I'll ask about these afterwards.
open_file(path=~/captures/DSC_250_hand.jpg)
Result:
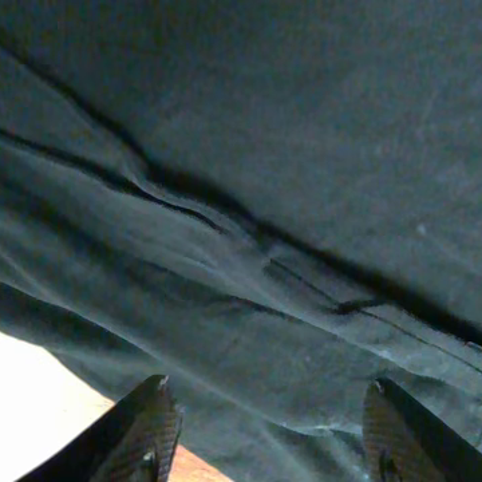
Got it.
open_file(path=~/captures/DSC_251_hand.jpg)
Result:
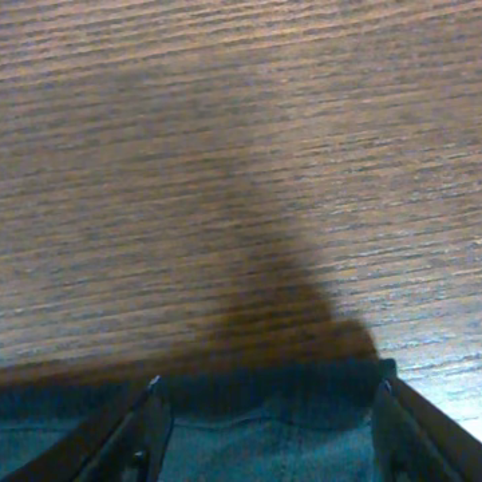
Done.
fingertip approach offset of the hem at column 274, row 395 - 0.012 m
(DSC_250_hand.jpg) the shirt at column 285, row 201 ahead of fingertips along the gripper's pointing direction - 0.087 m
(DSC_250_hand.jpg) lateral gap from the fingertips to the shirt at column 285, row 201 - right by 0.006 m
